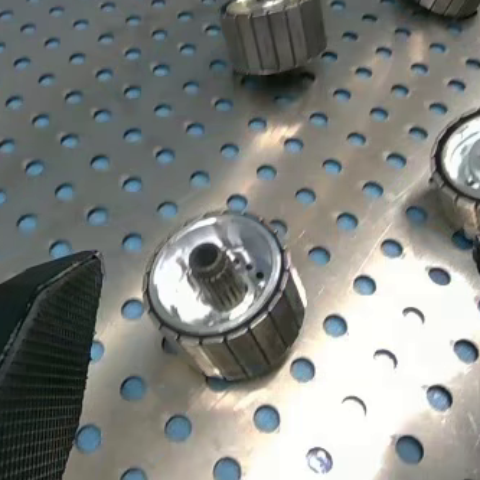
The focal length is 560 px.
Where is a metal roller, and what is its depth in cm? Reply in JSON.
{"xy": [222, 287], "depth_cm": 13.2}
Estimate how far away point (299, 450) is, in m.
0.133
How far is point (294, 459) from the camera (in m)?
0.132
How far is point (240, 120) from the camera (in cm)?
19.6
